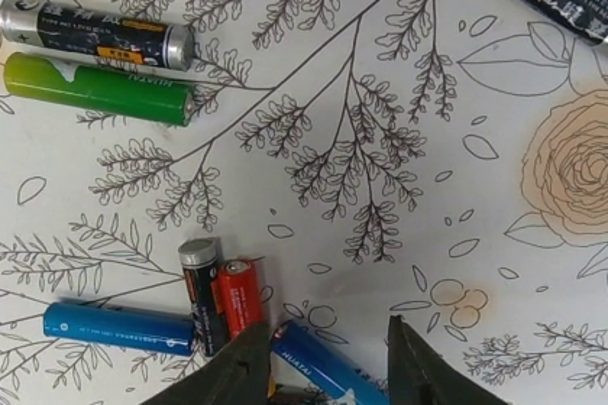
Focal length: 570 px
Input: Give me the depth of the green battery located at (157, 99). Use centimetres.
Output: 13.1 cm.
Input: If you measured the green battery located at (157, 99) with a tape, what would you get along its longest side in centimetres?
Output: 4.4 cm.
